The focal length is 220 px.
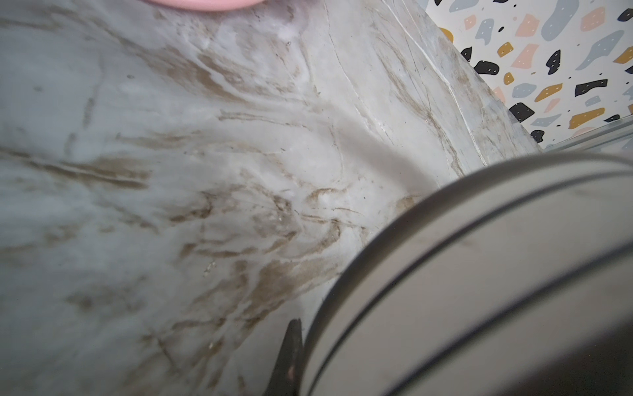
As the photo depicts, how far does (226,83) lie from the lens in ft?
0.40

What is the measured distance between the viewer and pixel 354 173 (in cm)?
15.7

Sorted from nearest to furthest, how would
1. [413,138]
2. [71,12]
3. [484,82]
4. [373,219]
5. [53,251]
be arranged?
[53,251] → [71,12] → [373,219] → [413,138] → [484,82]

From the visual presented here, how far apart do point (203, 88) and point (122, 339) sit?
10.6cm

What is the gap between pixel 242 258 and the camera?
0.10 m

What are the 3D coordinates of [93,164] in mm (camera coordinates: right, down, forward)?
(-82, -15, 83)

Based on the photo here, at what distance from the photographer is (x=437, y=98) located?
0.27 meters

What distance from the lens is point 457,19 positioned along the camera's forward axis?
365mm

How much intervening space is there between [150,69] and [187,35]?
30 mm

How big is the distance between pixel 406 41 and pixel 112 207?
12.70 inches

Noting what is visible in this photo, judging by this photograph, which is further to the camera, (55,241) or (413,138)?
(413,138)

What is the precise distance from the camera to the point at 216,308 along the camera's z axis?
92mm

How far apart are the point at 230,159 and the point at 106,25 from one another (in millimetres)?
73

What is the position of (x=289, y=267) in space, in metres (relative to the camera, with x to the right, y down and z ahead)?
(-0.012, 0.028, 0.113)

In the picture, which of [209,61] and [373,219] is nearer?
[209,61]

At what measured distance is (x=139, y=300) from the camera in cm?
8.0

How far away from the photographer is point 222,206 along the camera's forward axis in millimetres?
104

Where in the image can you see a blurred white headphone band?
(479, 291)
